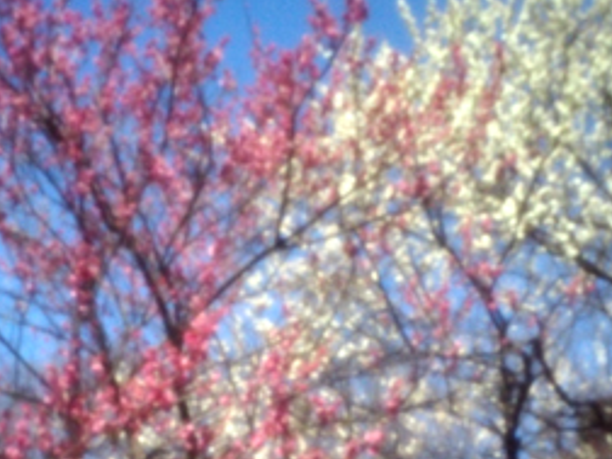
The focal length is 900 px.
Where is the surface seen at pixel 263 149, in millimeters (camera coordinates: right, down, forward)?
(-253, -463, 5359)

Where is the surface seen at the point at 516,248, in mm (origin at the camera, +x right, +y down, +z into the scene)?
(1511, 149, 6515)

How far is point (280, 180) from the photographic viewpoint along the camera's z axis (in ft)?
17.7

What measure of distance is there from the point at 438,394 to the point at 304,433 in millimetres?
1425

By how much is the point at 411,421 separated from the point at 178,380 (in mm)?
2438

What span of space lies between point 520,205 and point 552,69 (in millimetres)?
1315

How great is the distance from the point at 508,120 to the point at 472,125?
429 mm

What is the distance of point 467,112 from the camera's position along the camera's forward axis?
670 centimetres

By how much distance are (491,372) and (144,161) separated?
2736mm

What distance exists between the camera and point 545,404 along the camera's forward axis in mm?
7176

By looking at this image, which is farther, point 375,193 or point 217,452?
point 375,193

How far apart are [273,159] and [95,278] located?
4.13 ft

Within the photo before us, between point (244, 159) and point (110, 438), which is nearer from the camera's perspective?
point (110, 438)

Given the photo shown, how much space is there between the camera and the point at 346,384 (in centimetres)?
525

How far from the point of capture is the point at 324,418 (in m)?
4.85

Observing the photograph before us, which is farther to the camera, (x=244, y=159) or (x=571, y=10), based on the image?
(x=571, y=10)

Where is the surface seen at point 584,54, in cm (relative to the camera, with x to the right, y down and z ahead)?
(213, -132, 711)

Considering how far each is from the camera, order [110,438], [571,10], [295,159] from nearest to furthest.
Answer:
[110,438]
[295,159]
[571,10]

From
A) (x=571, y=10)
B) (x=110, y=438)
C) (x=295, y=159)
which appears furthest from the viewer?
(x=571, y=10)

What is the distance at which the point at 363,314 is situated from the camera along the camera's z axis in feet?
19.9

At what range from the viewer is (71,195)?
5.06 meters

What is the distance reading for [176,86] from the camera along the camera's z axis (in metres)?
5.26

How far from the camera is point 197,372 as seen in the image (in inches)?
184
